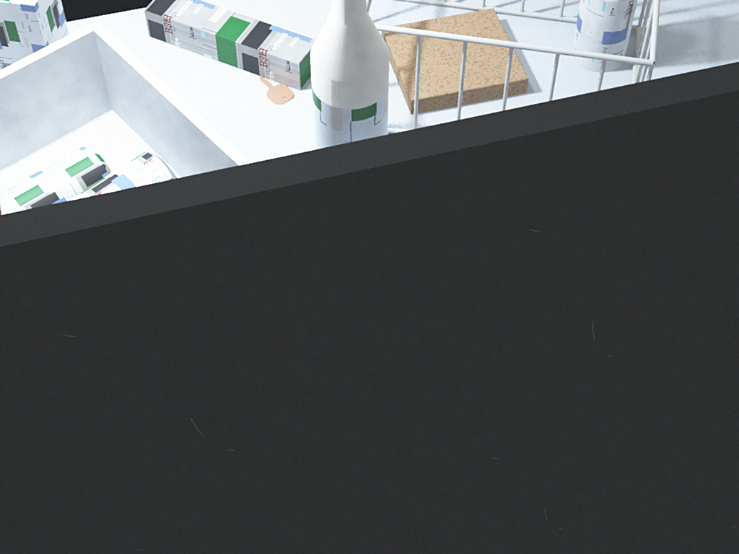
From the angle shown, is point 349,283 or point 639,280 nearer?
point 349,283

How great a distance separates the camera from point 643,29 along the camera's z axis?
55.59 inches

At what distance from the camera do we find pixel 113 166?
4.412 ft

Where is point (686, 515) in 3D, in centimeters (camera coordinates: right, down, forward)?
(28.3, 21.3, 110.5)

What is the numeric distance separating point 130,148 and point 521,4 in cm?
49.9

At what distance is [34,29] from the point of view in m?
1.337

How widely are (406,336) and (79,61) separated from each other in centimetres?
71.2

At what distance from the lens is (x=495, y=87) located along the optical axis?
1.401 meters

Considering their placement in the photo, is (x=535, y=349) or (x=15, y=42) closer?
(x=535, y=349)

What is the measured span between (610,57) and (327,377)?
615 mm

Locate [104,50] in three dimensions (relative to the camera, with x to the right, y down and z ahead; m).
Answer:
(-0.281, -0.240, 1.313)

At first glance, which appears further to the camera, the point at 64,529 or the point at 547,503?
the point at 547,503

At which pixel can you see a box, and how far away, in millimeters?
(232,39), 1413 millimeters

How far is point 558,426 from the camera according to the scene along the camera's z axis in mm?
898

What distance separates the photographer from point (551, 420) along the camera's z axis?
2.909 feet

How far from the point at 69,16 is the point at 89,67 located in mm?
519

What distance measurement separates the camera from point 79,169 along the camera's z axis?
1252mm

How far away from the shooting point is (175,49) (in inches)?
57.60
